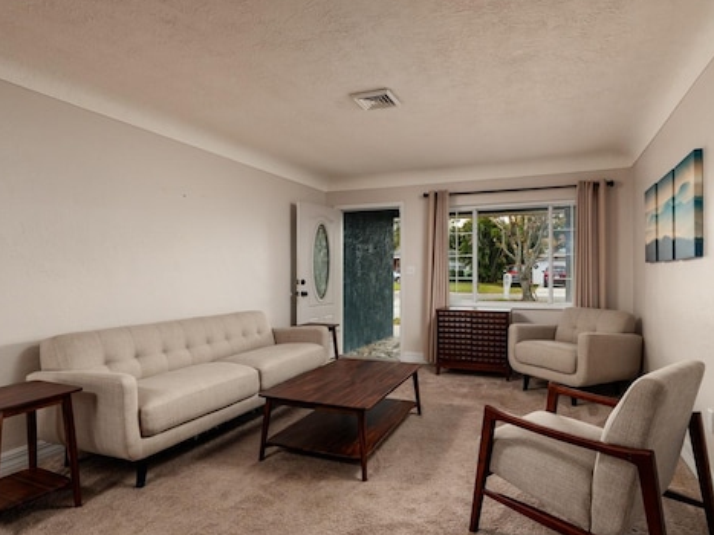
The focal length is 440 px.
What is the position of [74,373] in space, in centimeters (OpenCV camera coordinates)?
(-153, 58, 245)

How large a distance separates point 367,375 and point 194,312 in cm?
173

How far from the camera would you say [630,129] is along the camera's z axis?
12.3ft

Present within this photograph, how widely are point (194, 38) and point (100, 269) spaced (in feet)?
5.63

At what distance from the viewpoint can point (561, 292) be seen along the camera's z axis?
499 cm

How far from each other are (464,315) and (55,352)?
3.73 m

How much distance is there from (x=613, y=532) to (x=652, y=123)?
3182 mm

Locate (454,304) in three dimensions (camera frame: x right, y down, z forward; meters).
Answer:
(1.24, 0.48, 5.51)

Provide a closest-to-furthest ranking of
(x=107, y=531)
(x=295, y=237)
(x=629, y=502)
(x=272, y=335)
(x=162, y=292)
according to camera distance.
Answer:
1. (x=629, y=502)
2. (x=107, y=531)
3. (x=162, y=292)
4. (x=272, y=335)
5. (x=295, y=237)

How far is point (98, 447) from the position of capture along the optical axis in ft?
7.91

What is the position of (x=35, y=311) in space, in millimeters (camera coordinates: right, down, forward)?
(-1957, 270, 2786)

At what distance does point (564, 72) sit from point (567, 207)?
2.55 m

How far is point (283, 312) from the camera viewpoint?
5172 mm

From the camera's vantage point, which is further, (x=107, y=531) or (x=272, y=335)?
(x=272, y=335)

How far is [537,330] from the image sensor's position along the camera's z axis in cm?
441

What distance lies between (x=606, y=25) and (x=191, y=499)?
3179 mm

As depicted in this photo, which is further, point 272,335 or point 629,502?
point 272,335

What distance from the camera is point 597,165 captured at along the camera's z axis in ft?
15.4

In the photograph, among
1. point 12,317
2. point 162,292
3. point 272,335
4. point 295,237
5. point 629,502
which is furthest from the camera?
point 295,237

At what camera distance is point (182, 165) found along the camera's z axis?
12.7 feet

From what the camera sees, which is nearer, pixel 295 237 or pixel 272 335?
pixel 272 335

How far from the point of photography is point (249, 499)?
2234 millimetres

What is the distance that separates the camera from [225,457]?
9.04ft
